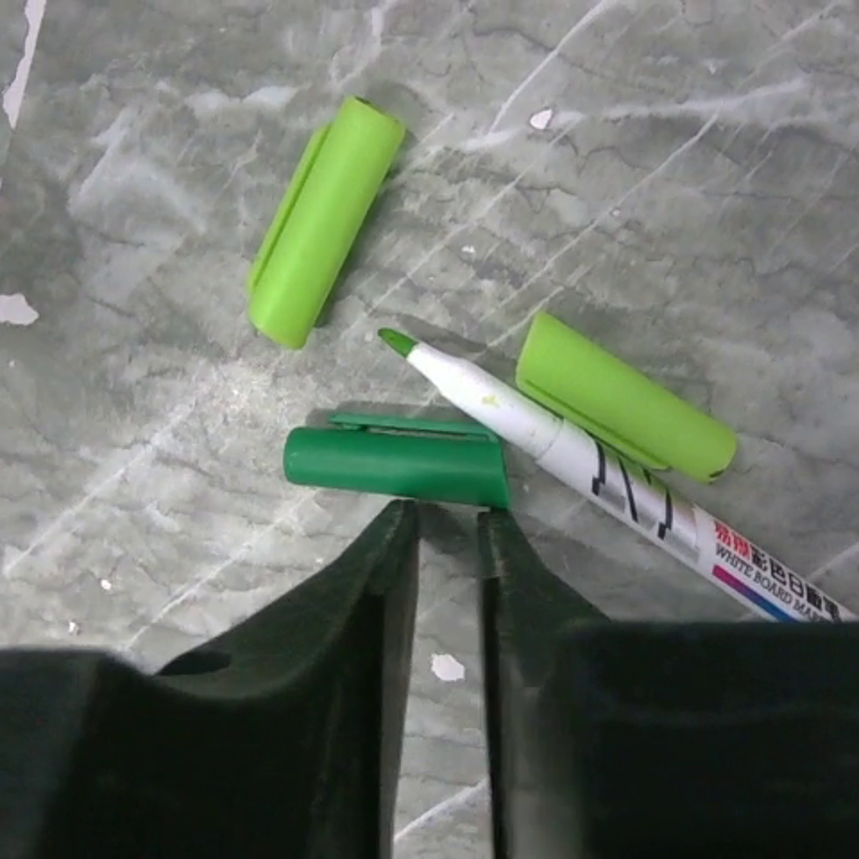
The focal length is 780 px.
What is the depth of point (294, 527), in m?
0.158
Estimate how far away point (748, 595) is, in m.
0.142
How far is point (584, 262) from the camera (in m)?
0.135
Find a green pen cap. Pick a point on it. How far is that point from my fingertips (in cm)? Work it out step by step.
Where the fingertips would meet: at (447, 523), depth ≈ 14.9 cm
Green pen cap: at (355, 144), depth ≈ 12.3 cm
Forward = object depth - fingertip depth = 12.3 - 14.9 = -2.6 cm
Right of the fingertips ≈ -1.4 cm
Down from the fingertips ≈ -6.3 cm
Distance = sqrt(forward^2 + right^2 + down^2) = sqrt((-2.6)^2 + (-1.4)^2 + (-6.3)^2) = 7.0 cm
